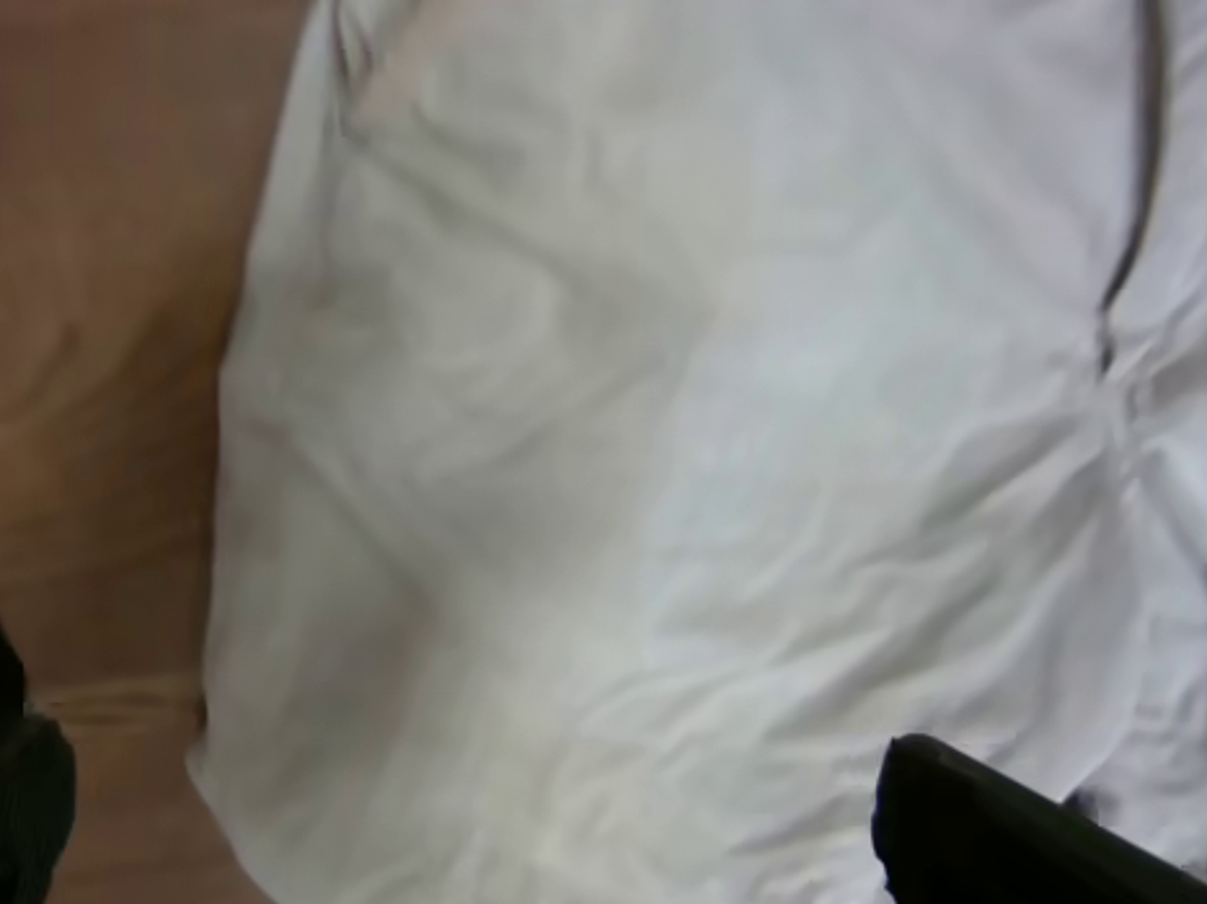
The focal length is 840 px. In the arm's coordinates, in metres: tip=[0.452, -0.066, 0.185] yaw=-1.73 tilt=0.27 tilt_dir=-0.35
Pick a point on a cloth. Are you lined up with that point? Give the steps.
Cloth: at (686, 440)
Going straight down, the gripper lands at: (448, 459)
Error right in the picture ≈ 0.081 m
Error up in the picture ≈ 0.007 m
Picture right, in the arm's axes = (cos(yaw), sin(yaw)) = (cos(-1.73), sin(-1.73)) = (-0.159, -0.987)
Picture up, in the arm's axes = (-sin(yaw), cos(yaw)) = (0.987, -0.159)
Move = error right × picture right + error up × picture up = 0.081 × (-0.159, -0.987) + 0.007 × (0.987, -0.159) = (-0.006, -0.081) m
New position = tip + move = (0.452, -0.066) + (-0.006, -0.081) = (0.446, -0.147) m
Distance to move = √((-0.006)² + (-0.081)²) = 0.081 m
Lined up (within 0.02 m)? 0.081 ≥ 0.02, so no
